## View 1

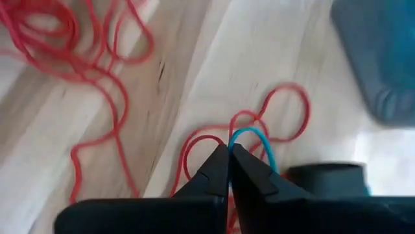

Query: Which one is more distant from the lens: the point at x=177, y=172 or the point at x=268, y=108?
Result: I think the point at x=268, y=108.
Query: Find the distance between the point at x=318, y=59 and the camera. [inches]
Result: Roughly 6.6 in.
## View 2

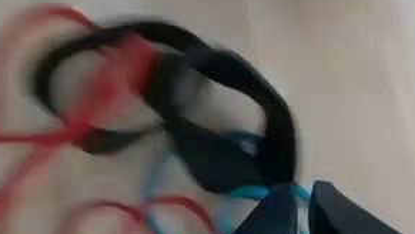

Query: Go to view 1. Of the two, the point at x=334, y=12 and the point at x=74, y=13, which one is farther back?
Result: It would be the point at x=334, y=12.
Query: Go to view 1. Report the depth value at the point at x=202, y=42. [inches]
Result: Estimated at 5.7 in.
